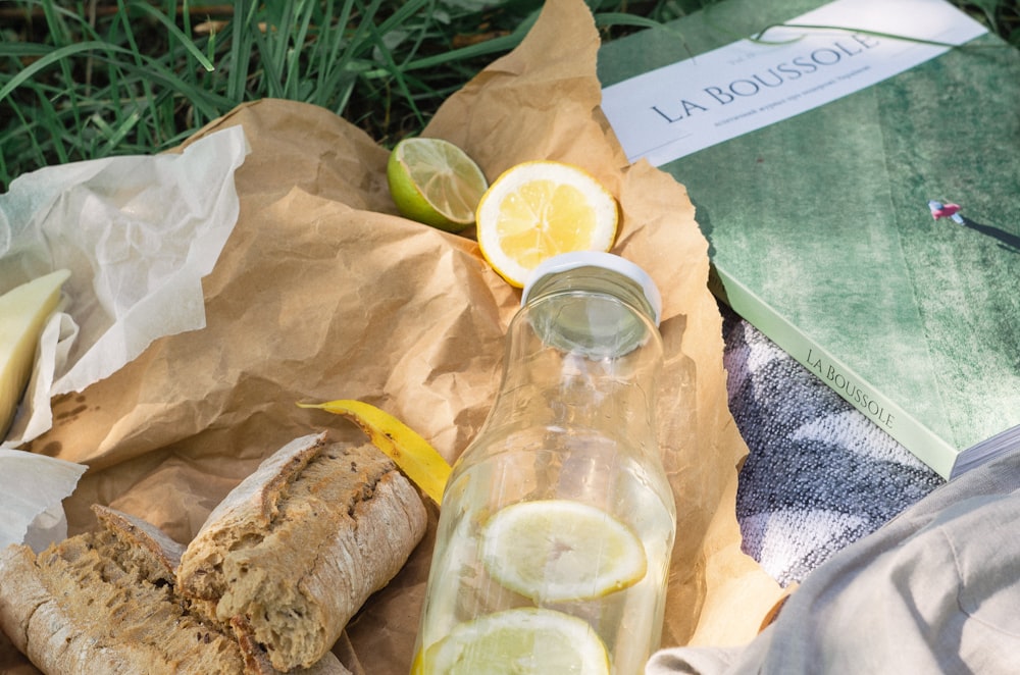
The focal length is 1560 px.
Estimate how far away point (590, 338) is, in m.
0.643
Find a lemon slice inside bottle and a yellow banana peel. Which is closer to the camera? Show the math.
Lemon slice inside bottle: at (560, 551), depth: about 55.8 cm
Yellow banana peel: at (395, 444), depth: about 62.3 cm
Comparison: 55.8 < 62.3
Closer to the camera: lemon slice inside bottle
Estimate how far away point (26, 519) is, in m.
0.587
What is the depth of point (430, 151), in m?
0.691
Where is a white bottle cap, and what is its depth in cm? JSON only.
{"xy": [603, 263], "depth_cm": 62.7}
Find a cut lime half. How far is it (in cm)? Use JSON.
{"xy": [435, 183], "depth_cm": 68.2}
